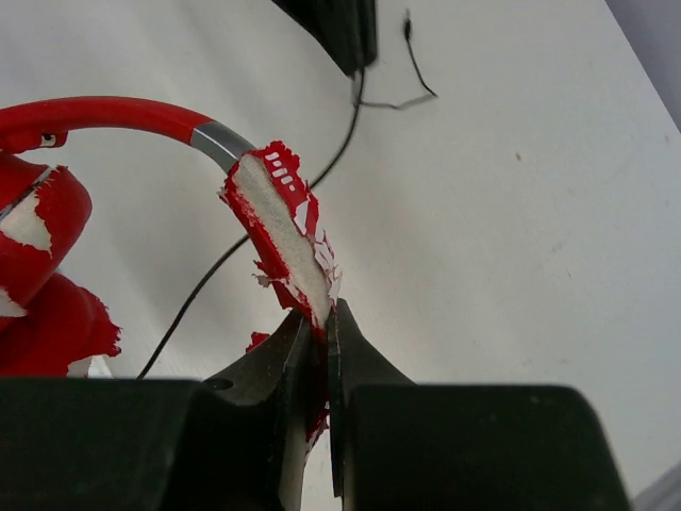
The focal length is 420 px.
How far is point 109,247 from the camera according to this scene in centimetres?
39.8

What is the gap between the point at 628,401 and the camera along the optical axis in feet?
1.507

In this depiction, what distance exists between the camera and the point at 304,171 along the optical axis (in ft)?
1.428

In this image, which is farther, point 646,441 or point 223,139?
point 646,441

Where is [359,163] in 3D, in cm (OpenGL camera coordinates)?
(2.0, 10.5, -44.5)

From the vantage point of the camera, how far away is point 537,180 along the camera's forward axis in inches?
18.71

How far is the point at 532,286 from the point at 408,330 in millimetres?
151

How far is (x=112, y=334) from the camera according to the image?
7.03 inches

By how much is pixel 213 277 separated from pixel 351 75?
24.9 centimetres

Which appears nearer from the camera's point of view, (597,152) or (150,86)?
(150,86)

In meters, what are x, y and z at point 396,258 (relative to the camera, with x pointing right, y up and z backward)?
(0.058, 0.004, -0.439)

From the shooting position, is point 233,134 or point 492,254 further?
point 492,254

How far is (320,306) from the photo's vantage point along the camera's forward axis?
0.117 m

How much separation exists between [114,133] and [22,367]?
32.7cm

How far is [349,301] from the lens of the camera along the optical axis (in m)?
0.426

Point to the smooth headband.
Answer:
[117,110]

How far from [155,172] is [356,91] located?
9.00 inches

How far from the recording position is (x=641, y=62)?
1.704ft
